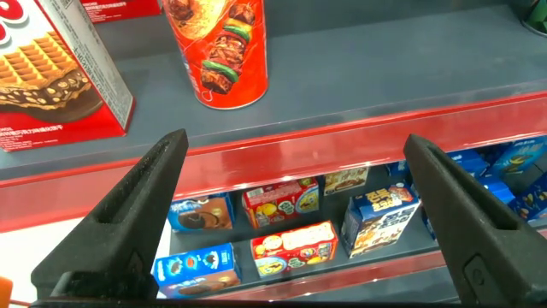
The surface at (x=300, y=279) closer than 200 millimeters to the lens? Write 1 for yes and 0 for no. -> 0
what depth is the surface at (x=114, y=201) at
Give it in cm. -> 8.5
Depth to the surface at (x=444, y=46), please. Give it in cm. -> 27.8
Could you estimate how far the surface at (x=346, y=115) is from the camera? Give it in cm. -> 22.3
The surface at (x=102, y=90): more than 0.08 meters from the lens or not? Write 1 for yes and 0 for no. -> 1
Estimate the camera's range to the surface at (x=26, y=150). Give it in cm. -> 21.8
